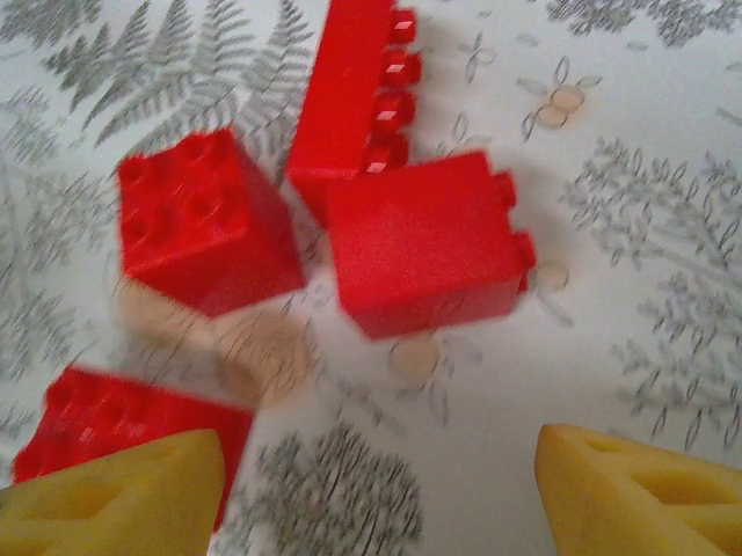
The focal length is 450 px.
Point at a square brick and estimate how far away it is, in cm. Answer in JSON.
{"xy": [203, 221], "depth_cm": 9.9}
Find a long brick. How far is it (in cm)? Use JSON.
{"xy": [349, 104], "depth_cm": 11.4}
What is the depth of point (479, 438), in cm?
11.0
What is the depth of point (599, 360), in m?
0.111
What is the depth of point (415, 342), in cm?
12.1
